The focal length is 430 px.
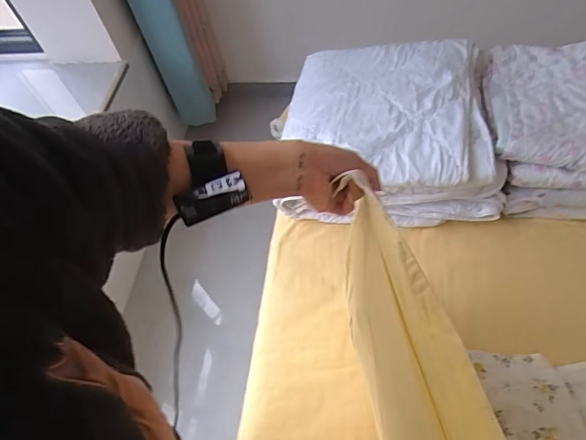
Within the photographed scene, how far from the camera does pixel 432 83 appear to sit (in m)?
1.04

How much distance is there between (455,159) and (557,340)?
1.481 feet

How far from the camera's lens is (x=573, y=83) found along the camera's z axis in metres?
1.02

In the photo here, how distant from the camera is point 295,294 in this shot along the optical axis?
3.277 feet

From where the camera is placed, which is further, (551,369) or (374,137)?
(374,137)

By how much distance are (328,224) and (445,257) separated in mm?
298

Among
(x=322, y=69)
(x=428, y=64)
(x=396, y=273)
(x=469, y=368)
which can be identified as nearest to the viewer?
(x=469, y=368)

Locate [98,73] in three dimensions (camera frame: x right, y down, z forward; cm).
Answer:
(-68.3, -51.3, 158.0)

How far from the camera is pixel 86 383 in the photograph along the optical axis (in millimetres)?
266

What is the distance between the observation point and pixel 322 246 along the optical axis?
1.08 m

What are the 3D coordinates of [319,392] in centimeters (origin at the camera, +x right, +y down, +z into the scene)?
(5.5, 35.8, 87.2)

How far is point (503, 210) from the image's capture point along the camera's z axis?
0.98 meters

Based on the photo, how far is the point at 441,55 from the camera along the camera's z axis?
1.07 m

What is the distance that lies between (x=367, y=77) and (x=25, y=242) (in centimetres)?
103.1

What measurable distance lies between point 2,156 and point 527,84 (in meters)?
1.16

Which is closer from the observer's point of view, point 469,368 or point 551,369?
point 469,368

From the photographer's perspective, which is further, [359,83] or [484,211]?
[359,83]

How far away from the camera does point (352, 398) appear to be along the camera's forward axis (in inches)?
33.60

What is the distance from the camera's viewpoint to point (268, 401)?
2.878ft

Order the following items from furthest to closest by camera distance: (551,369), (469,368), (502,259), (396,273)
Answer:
(502,259), (551,369), (396,273), (469,368)

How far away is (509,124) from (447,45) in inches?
11.30

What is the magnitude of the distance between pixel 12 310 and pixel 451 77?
40.47 inches

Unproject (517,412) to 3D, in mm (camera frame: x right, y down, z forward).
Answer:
(417, 358, 758)
